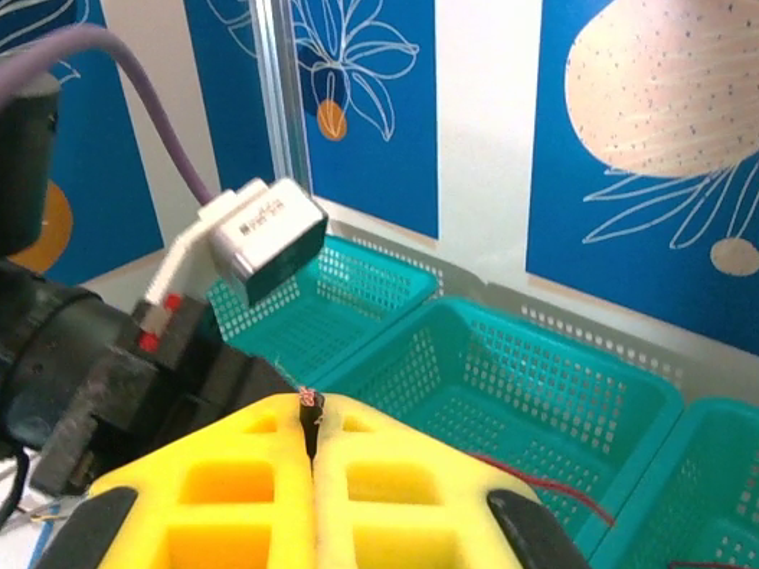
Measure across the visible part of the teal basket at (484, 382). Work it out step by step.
True span: about 26.3 cm
Edge pixels: (378, 336), (654, 453)
Apparent span = sqrt((654 - 378)^2 + (453 - 336)^2) = 300 px
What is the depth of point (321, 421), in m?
0.081
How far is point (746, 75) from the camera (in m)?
0.423
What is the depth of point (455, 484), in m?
0.065
